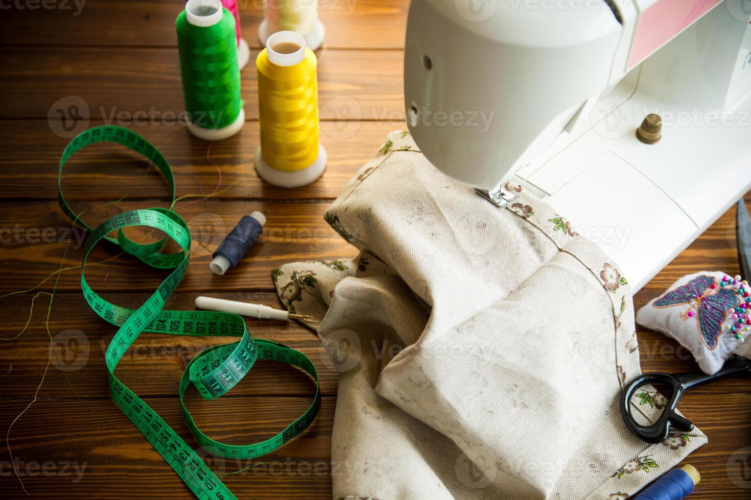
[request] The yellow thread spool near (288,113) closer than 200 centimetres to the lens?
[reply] yes
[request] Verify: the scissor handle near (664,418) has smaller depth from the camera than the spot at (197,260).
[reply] yes
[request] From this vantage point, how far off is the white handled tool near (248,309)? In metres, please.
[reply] The camera is separated from the white handled tool near (248,309) by 0.781 metres.
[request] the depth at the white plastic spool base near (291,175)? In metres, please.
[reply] The camera is separated from the white plastic spool base near (291,175) by 0.858 metres.
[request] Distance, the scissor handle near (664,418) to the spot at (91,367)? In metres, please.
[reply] The scissor handle near (664,418) and the spot at (91,367) are 0.381 metres apart.
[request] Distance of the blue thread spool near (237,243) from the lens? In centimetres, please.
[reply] The distance from the camera to the blue thread spool near (237,243) is 80.4 centimetres.
